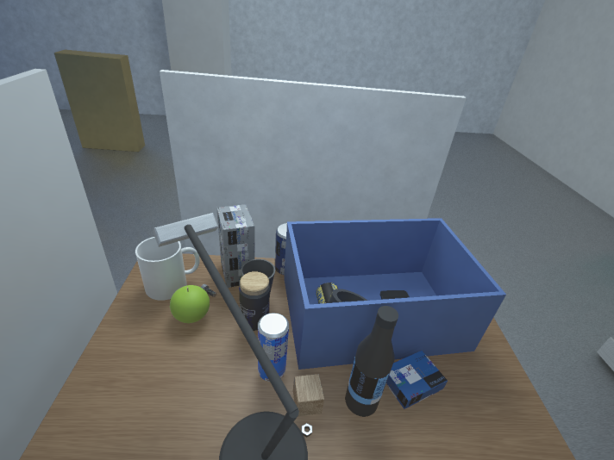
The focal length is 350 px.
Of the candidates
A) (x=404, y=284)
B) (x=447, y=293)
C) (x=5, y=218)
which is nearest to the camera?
(x=5, y=218)

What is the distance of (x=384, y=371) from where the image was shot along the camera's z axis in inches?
21.26

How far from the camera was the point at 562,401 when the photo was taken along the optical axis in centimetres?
146.9

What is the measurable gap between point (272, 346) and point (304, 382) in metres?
0.089

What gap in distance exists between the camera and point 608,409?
1455 mm

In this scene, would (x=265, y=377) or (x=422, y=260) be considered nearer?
(x=265, y=377)

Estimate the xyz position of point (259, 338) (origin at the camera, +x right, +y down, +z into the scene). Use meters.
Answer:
(-0.081, 0.186, 0.600)

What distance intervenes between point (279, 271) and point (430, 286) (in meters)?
0.388

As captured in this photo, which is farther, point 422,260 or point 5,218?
point 422,260

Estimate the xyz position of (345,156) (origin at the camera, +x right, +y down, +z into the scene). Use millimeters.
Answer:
(127, -242, 1160)

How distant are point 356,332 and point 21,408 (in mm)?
647

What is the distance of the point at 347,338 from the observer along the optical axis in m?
0.649

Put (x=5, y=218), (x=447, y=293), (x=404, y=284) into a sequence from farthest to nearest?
(x=404, y=284) → (x=447, y=293) → (x=5, y=218)

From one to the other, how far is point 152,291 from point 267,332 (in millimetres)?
345

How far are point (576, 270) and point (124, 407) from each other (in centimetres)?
261.5

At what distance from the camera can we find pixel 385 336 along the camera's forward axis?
20.19 inches

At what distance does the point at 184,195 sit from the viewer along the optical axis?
123.5cm

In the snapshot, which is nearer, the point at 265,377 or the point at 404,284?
the point at 265,377

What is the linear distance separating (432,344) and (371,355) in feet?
0.770

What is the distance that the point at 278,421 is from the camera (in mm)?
578

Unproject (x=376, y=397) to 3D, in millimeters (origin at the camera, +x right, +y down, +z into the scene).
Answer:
(116, 279, 583)

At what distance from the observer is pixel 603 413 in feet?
4.727

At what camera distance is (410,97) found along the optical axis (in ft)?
3.464
